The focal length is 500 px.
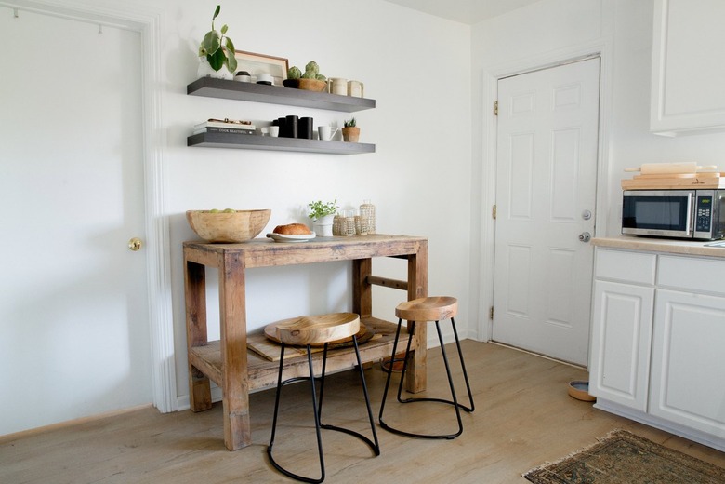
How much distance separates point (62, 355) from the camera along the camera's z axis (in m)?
2.52

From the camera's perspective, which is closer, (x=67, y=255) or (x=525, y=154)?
(x=67, y=255)

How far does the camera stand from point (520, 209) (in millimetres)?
3766

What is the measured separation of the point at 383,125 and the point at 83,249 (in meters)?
2.03

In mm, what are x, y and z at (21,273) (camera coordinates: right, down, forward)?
(-1632, 149, 2406)

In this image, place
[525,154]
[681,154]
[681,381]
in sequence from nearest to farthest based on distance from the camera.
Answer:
[681,381] → [681,154] → [525,154]

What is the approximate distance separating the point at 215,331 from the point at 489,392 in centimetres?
163

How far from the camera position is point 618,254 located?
8.42ft

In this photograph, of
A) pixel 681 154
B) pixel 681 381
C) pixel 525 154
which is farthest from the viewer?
pixel 525 154

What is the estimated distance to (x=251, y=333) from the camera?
295 cm

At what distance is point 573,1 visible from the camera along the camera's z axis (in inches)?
131

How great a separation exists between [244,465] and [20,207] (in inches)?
63.2

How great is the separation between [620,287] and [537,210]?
3.86 feet

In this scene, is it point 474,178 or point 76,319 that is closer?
point 76,319

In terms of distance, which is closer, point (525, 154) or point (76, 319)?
point (76, 319)

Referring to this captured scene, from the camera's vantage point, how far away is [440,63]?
3.84 metres

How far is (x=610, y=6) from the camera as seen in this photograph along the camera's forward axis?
3.12m

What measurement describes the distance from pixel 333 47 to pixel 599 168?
1873 millimetres

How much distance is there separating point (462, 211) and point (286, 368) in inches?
86.5

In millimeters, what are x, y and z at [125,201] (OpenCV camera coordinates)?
(-1254, -214, 2652)

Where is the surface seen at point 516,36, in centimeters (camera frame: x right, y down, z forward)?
(113, -150, 369)

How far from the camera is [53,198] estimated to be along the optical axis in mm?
2467

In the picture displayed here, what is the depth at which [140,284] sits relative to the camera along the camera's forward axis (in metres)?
2.72
